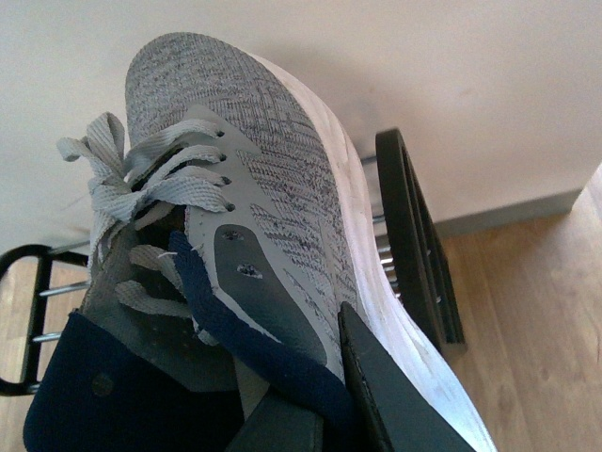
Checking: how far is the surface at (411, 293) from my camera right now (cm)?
24.4 cm
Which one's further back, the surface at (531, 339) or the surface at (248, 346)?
The surface at (531, 339)
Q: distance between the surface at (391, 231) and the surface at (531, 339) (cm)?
58.6 cm
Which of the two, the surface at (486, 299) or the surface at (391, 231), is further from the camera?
The surface at (486, 299)
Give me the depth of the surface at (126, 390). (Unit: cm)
9.7 cm
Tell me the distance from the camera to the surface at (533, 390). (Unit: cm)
65.3 cm
